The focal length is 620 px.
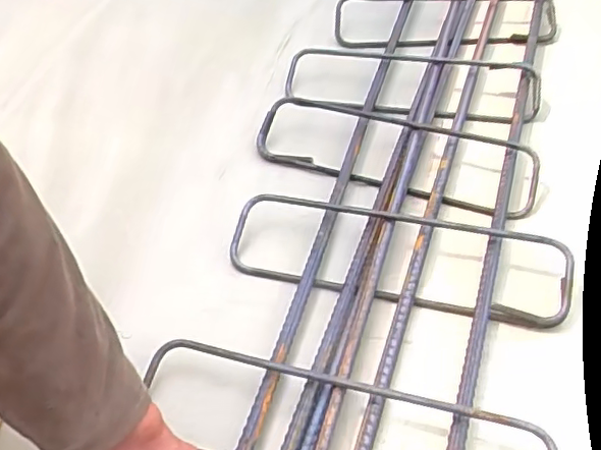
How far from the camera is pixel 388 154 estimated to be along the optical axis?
0.684 m

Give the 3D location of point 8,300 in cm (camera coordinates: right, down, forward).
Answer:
(-12.9, 3.4, 27.4)

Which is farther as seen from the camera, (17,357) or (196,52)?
(196,52)

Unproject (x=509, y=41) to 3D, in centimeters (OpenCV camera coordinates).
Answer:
(29.8, -26.2, 88.1)

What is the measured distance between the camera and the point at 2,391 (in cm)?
29.9

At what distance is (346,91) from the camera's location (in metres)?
0.807

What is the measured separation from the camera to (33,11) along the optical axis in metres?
1.057

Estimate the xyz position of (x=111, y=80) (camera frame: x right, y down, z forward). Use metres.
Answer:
(-0.286, -0.218, 0.936)

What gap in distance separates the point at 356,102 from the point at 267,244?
257mm

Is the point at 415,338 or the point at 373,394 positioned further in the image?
the point at 415,338

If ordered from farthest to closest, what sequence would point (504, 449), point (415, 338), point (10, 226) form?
point (415, 338)
point (504, 449)
point (10, 226)

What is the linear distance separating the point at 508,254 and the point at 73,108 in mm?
697

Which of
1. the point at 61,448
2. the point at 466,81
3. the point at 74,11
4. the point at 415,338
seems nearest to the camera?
the point at 61,448

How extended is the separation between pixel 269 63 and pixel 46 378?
608mm

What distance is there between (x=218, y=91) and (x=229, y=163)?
21.5 cm

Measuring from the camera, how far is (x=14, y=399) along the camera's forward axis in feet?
0.985

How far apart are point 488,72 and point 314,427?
52.1 centimetres

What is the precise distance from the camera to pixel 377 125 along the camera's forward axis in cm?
70.5

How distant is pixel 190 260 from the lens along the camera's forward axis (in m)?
0.587

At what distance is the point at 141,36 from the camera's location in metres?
0.934

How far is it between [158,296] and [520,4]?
2.452 feet

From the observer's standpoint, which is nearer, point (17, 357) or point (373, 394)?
point (17, 357)

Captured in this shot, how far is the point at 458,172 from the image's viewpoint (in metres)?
0.690
